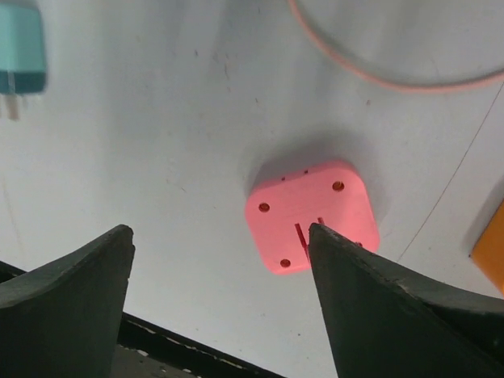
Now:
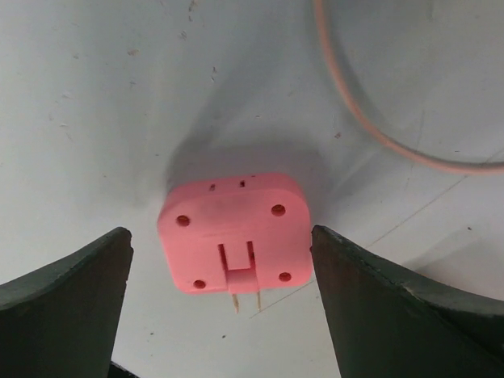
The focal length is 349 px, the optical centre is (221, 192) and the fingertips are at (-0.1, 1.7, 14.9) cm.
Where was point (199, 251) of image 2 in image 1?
[280, 232]
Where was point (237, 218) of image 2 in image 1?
[306, 199]
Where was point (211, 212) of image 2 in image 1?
[284, 198]
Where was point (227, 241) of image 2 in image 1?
[301, 220]
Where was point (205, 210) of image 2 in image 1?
[279, 196]
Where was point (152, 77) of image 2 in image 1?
[219, 125]
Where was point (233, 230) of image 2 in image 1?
[305, 210]
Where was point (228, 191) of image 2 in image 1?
[295, 178]
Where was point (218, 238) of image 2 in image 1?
[294, 219]
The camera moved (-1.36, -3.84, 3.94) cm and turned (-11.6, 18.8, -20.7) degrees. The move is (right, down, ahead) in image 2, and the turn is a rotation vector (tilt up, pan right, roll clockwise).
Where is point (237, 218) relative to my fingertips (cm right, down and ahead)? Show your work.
Same point in image 1: (306, 199)
Lens distortion: small
Corrected for the turn = (306, 199) rotated by (11.6, -18.8, 20.7) degrees = (197, 138)
Disparity in y = 138 − 218 = -80 px
Pixels from centre = 138 − 192 = -54 px
Depth = (focal length × move down − pixels from centre × move ahead) ÷ disparity = (349 × (-3.84) − (-54) × 3.94) ÷ (-80) = (-1340.16 − (-212.76)) ÷ (-80) = -1127.4 ÷ (-80) = 14.1 cm
Right of the camera = (x − centre x) × depth ÷ focal length = (237 − 221) × 14.1 ÷ 349 = 0.6 cm
Down from the camera = (y − centre y) × depth ÷ focal length = (218 − 192) × 14.1 ÷ 349 = 1.1 cm
From the fingertips = (right, down, depth) − fingertips = (0.6, 1.1, 14.1) − (-0.1, 1.7, 14.9) = (0.7, -0.6, -0.8) cm
If I closed now, would that point be between the fingertips? maybe
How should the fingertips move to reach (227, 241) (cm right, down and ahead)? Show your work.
Same point in image 1: (301, 220)
Lens distortion: small
Corrected for the turn = (301, 220) rotated by (11.6, -18.8, 20.7) degrees = (185, 156)
Disparity in y = 156 − 241 = -85 px
Pixels from centre = 156 − 192 = -36 px
Depth = (focal length × move down − pixels from centre × move ahead) ÷ disparity = (349 × (-3.84) − (-36) × 3.94) ÷ (-85) = (-1340.16 − (-141.84)) ÷ (-85) = -1198.32 ÷ (-85) = 14.1 cm
Right of the camera = (x − centre x) × depth ÷ focal length = (227 − 221) × 14.1 ÷ 349 = 0.2 cm
Down from the camera = (y − centre y) × depth ÷ focal length = (241 − 192) × 14.1 ÷ 349 = 2.0 cm
From the fingertips = (right, down, depth) − fingertips = (0.2, 2.0, 14.1) − (-0.1, 1.7, 14.9) = (0.3, 0.3, -0.8) cm
If I closed now, would that point be between the fingertips? yes
